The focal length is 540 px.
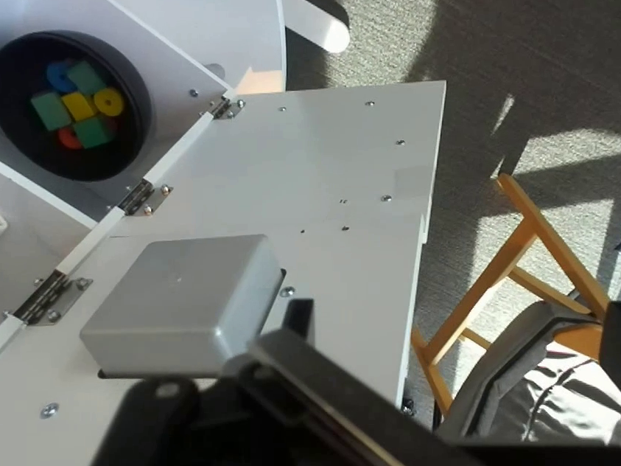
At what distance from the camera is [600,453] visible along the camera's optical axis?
0.088 meters

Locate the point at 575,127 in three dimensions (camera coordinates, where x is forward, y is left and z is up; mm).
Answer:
(1366, -694, 278)

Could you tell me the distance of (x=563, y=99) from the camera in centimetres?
133.6

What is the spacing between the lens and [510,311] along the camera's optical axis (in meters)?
1.762

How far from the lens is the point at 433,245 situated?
5.561ft

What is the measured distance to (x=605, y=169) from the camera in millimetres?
1411

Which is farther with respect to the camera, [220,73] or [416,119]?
[220,73]

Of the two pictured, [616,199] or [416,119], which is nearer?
[416,119]

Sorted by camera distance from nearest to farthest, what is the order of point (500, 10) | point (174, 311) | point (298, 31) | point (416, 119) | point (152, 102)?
point (174, 311) < point (416, 119) < point (152, 102) < point (500, 10) < point (298, 31)

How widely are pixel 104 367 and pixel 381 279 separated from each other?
15.8cm

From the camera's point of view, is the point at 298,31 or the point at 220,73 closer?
the point at 220,73

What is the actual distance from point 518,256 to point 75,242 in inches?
48.81

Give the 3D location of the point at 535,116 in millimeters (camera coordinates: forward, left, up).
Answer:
(1378, -591, 307)

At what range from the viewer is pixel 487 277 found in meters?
1.529

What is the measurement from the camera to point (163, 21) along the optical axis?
703 mm

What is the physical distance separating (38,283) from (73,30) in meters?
0.386

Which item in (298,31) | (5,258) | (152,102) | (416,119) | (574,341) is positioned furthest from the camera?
(298,31)

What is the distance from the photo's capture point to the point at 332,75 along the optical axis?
1459 mm

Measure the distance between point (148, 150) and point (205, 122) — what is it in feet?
0.456

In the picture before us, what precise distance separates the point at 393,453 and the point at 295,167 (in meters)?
0.410

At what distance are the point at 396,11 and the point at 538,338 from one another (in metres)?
0.841

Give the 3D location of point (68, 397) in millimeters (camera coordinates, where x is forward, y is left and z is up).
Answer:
(296, 127, -87)

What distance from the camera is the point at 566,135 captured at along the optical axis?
1.386 m
